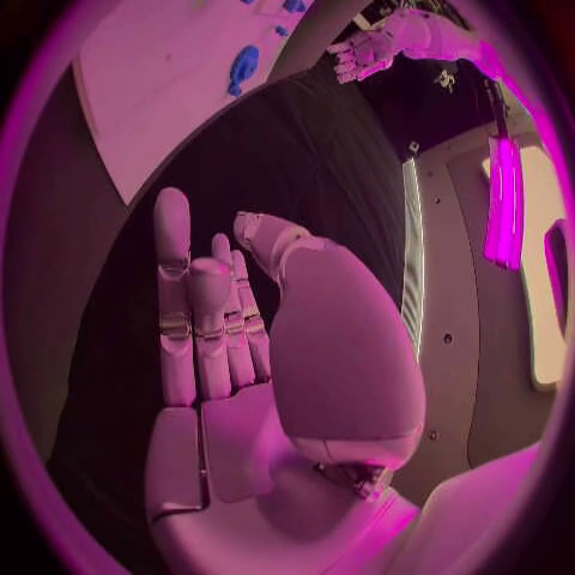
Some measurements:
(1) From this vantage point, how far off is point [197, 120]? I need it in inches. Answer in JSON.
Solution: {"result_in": 7.6}
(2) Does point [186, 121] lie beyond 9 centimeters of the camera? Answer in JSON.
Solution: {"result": true}
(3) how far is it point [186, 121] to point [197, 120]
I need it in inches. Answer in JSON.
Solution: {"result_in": 0.9}
